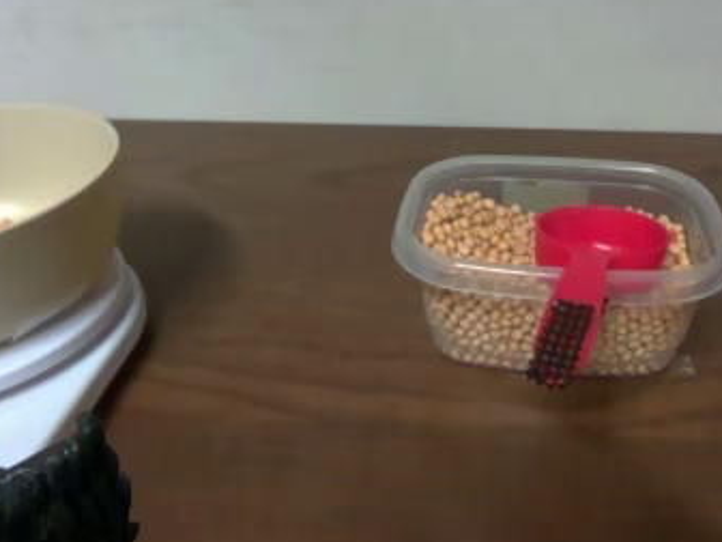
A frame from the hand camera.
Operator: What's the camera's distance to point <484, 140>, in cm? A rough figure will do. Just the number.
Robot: 58
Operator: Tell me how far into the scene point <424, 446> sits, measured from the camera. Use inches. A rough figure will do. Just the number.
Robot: 12
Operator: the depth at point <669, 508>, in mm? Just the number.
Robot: 274
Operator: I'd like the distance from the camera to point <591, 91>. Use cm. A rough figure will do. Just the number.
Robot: 57
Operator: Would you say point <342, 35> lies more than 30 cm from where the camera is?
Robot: yes
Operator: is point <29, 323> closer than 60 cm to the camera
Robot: yes
